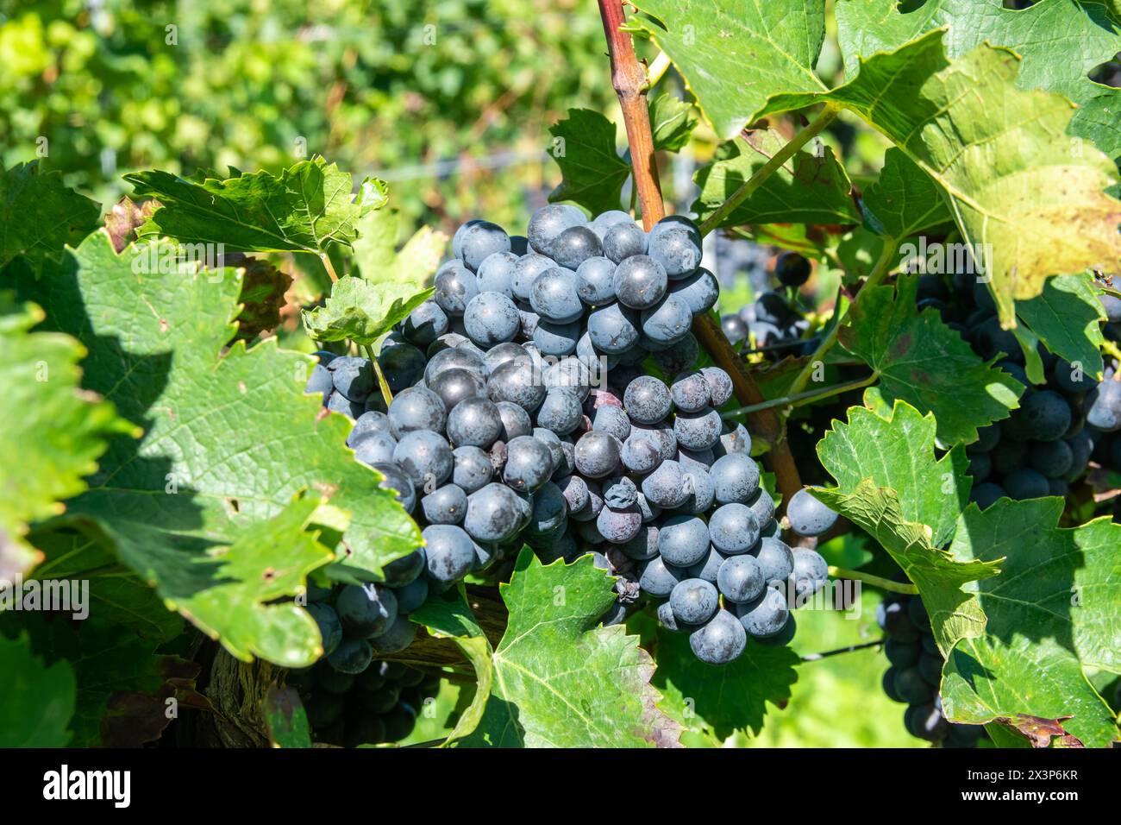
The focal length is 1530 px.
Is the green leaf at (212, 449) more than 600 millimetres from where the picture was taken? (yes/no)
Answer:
No.
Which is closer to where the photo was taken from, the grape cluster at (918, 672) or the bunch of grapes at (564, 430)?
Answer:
bunch of grapes
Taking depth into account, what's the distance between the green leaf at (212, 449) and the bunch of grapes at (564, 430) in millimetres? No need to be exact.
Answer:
99
